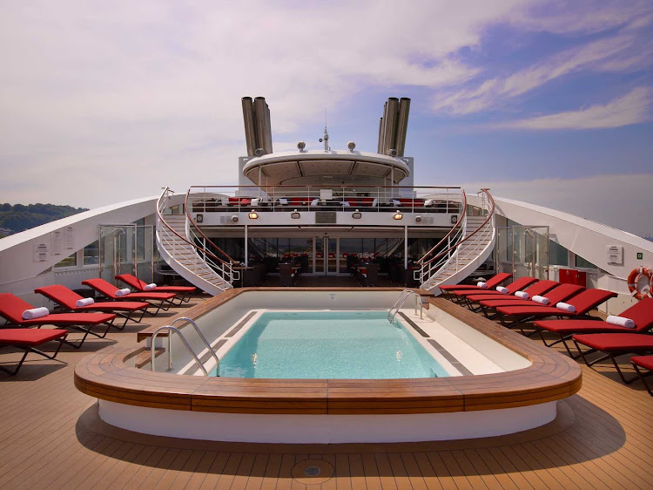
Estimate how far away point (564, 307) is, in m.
6.211
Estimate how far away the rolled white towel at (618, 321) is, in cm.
522.3
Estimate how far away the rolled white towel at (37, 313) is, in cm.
552.3
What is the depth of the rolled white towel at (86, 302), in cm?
678.9
